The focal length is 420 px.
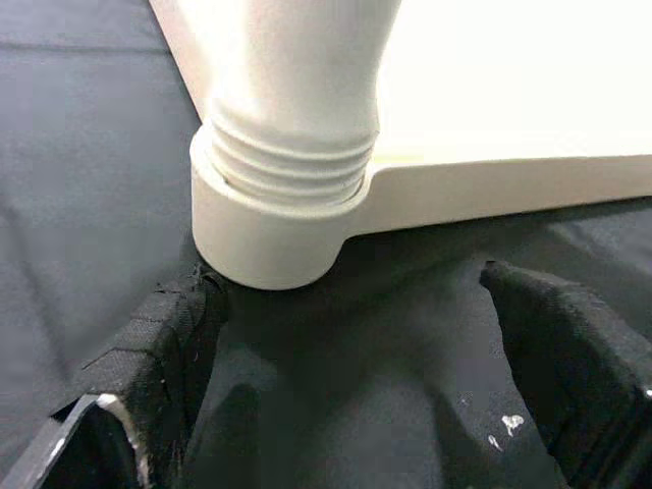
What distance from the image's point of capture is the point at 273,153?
85mm

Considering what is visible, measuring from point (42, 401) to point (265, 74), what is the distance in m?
0.09

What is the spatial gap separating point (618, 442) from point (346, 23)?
82mm

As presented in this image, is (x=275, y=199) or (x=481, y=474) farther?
(x=481, y=474)

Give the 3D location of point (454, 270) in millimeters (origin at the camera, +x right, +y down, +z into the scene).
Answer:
(51, 11, 168)

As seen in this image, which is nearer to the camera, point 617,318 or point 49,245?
point 617,318

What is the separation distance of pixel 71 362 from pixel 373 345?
0.09 meters

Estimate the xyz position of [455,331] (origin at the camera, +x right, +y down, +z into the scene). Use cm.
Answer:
(4.4, 3.1, 14.5)

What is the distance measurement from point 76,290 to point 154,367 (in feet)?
0.25

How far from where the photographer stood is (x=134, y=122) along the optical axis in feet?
0.60

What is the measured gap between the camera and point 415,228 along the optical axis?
0.18 meters

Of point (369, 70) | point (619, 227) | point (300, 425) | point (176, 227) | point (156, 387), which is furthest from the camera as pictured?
point (619, 227)

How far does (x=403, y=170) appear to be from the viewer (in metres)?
0.13

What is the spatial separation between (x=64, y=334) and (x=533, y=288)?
4.69 inches

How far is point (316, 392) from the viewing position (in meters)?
0.12

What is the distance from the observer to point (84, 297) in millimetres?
120

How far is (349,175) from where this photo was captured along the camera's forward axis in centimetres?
9.5

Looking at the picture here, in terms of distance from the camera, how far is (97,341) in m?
0.11

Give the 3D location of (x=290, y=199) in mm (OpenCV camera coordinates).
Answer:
(-9, -10, 94)

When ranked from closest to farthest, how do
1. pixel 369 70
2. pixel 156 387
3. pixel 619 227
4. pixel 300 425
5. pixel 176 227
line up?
pixel 156 387 → pixel 369 70 → pixel 300 425 → pixel 176 227 → pixel 619 227

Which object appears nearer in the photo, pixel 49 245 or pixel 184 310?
pixel 184 310

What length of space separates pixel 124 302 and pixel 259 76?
0.08 m

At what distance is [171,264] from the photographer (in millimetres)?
135
